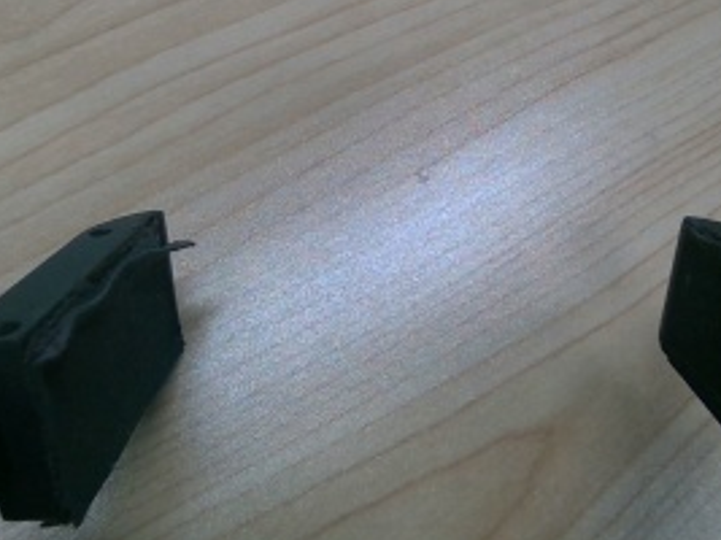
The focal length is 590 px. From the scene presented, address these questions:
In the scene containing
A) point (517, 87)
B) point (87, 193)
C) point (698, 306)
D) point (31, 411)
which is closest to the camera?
point (31, 411)

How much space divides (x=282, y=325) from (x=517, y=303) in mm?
44

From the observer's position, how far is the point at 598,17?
0.145 meters

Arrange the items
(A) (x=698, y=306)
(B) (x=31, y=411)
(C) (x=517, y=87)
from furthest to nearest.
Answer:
1. (C) (x=517, y=87)
2. (A) (x=698, y=306)
3. (B) (x=31, y=411)

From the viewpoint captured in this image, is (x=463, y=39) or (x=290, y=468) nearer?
(x=290, y=468)

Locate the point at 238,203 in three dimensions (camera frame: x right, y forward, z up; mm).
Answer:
(-23, 114, 13)

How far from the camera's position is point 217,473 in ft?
0.309

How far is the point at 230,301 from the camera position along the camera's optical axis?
106 millimetres

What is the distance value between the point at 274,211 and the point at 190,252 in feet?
0.057

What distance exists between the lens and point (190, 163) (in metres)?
0.116

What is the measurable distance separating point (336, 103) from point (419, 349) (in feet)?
0.184

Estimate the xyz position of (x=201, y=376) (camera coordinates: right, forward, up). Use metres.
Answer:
(-0.027, 0.100, -0.018)

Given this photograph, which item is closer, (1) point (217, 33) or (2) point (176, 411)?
(2) point (176, 411)

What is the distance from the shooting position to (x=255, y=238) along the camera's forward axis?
0.111 meters

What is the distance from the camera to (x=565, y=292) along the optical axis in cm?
11.3

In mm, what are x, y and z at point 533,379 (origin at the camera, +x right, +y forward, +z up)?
(31, 105, -20)

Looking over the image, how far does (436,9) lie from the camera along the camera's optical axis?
140mm

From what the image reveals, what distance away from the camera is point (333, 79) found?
0.128 metres

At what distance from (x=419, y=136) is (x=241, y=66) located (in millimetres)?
42

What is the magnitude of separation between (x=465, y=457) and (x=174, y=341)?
5.3 cm

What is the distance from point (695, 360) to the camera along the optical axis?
8.9cm
